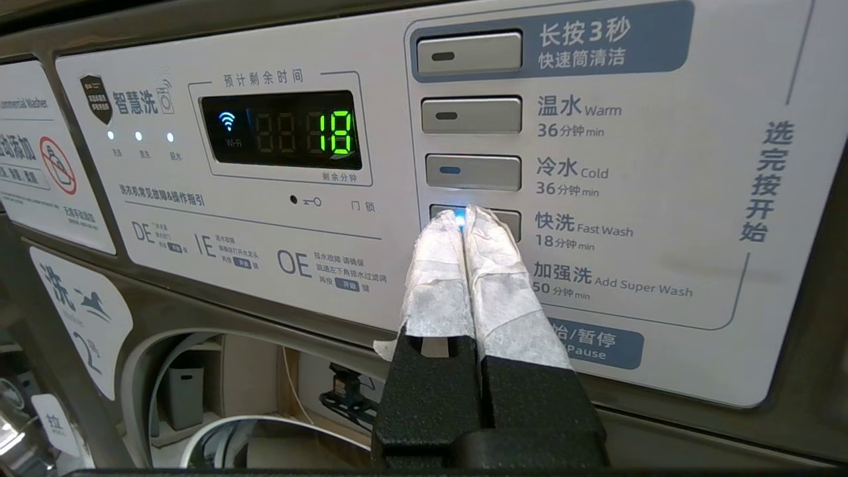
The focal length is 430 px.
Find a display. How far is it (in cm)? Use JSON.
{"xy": [289, 128], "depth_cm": 15.8}
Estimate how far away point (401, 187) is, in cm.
14.4
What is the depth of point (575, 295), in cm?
13.2
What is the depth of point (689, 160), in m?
0.10
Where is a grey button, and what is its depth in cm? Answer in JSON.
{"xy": [475, 53], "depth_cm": 11.9}
